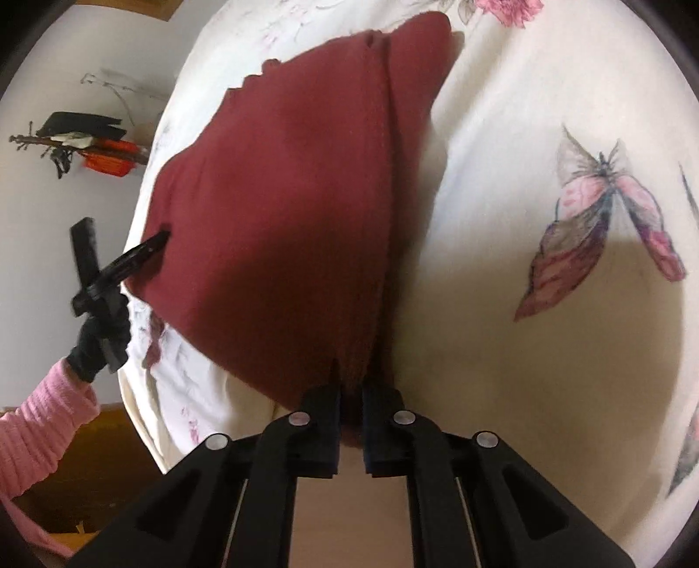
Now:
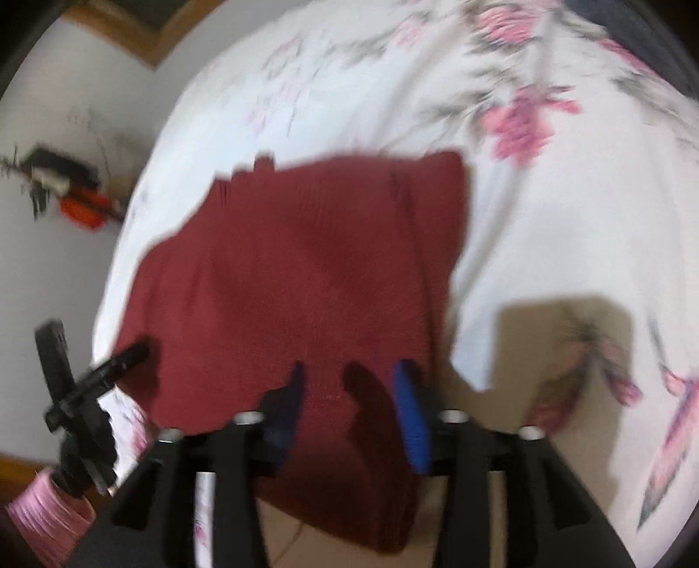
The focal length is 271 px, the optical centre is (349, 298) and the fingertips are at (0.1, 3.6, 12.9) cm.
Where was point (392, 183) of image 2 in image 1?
[371, 44]
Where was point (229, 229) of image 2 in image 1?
[235, 126]
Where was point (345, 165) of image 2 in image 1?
[334, 43]
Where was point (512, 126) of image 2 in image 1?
[500, 2]
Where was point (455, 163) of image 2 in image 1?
[438, 19]
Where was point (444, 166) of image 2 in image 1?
[426, 22]
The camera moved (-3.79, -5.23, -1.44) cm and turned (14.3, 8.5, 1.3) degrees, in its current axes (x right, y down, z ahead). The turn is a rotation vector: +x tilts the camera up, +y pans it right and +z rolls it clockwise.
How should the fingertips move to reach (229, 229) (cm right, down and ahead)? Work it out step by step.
Same point in image 1: (235, 126)
Lens distortion: too large to triangulate
Depth ≈ 28.6 cm
Right of the camera ≈ -14.1 cm
Down from the camera ≈ -8.0 cm
From the fingertips = (right, down, depth) - fingertips = (-14.1, -8.0, 28.6) - (0.1, 3.6, 12.9) = (-14.2, -11.6, 15.7) cm
Is that point where the fingertips would close? no
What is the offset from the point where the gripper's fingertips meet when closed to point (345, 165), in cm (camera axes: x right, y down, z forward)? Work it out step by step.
Same point in image 1: (334, 43)
Lens distortion: significant, but it mostly cancels in the depth
Without the rotation = (334, 43) rotated by (-14.3, -8.5, -1.3) degrees = (295, 146)
Disparity in x = 295 - 345 = -50 px
Pixels from centre = 295 - 349 = -54 px
Depth = (focal length * move right - pixels from centre * move ahead) / disparity = (271 * (-3.79) - (-54) * (-1.44)) / (-50) = (-1027.09 - 77.76) / (-50) = -1104.85 / (-50) = 22.1 cm
Right of the camera ≈ -0.4 cm
Down from the camera ≈ -11.8 cm
From the fingertips = (right, down, depth) - fingertips = (-0.4, -11.8, 22.1) - (0.1, 3.6, 12.9) = (-0.5, -15.4, 9.2) cm
Is that point where the fingertips would close? no
